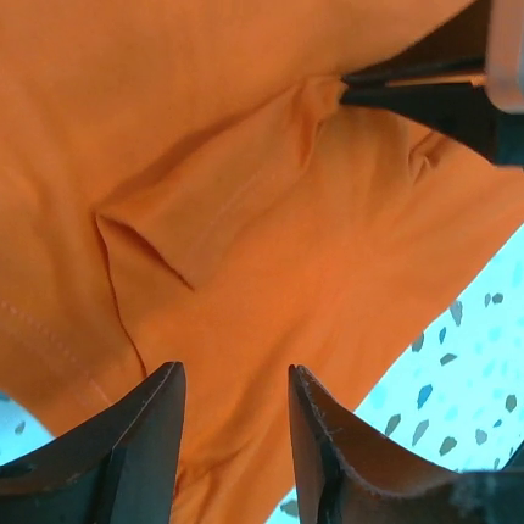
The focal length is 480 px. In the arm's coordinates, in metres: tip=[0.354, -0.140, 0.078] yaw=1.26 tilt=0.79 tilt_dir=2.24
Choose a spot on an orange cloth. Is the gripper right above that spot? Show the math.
Orange cloth: at (116, 187)
Where the gripper would land: (164, 322)
Gap right in the picture: about -0.017 m
Gap up in the picture: about 0.056 m
Picture right, in the arm's axes = (cos(yaw), sin(yaw)) = (cos(1.26), sin(1.26)) = (0.306, 0.952)
Picture up, in the arm's axes = (-sin(yaw), cos(yaw)) = (-0.952, 0.306)
Move = gap right * picture right + gap up * picture up = -0.017 * (0.306, 0.952) + 0.056 * (-0.952, 0.306) = (-0.059, 0.001) m
Target = tip + move = (0.354, -0.140) + (-0.059, 0.001) = (0.295, -0.139) m
Distance to move = sqrt((-0.059)^2 + 0.001^2) = 0.059 m
Lined up (within 0.02 m)? 0.059 >= 0.02, so no
